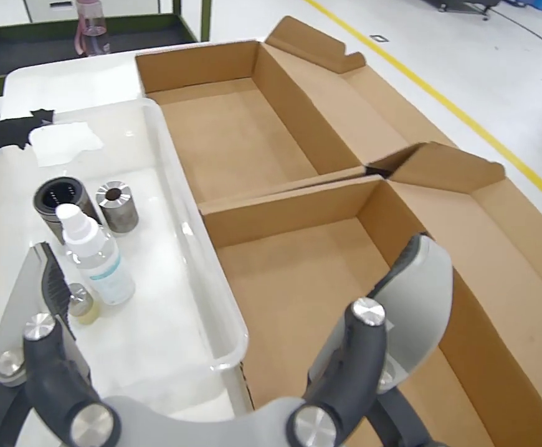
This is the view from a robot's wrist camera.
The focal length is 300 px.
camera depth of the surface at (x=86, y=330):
26.8 centimeters
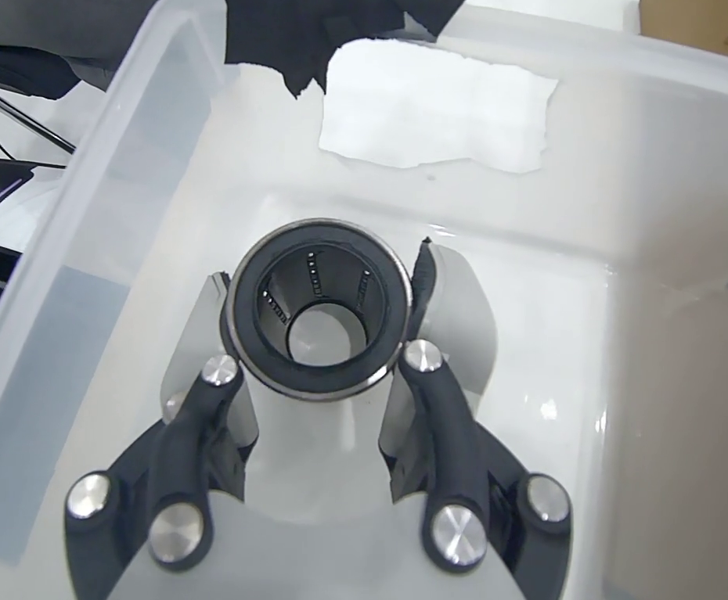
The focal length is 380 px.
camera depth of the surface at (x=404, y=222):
18.3 centimeters
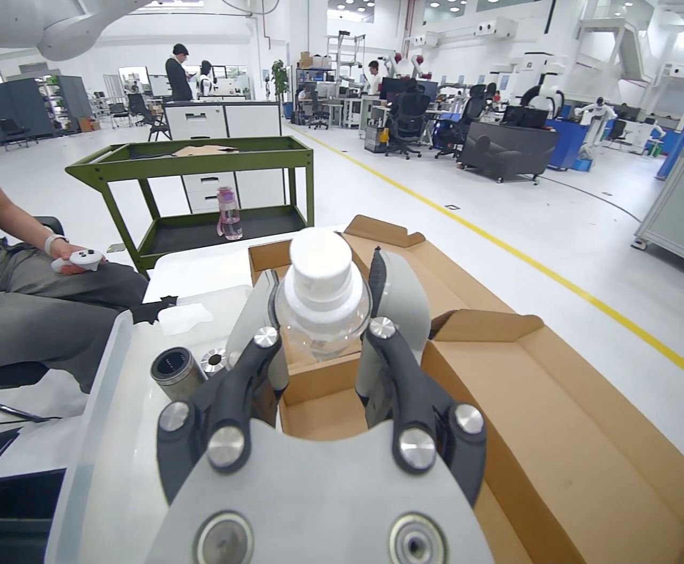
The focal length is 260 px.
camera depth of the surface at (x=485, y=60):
498.9 centimeters
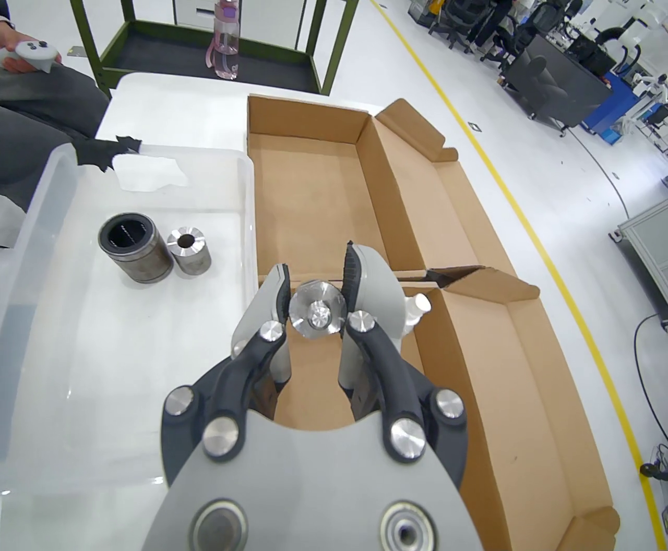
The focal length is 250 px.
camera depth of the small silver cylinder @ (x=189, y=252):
27.0 centimeters
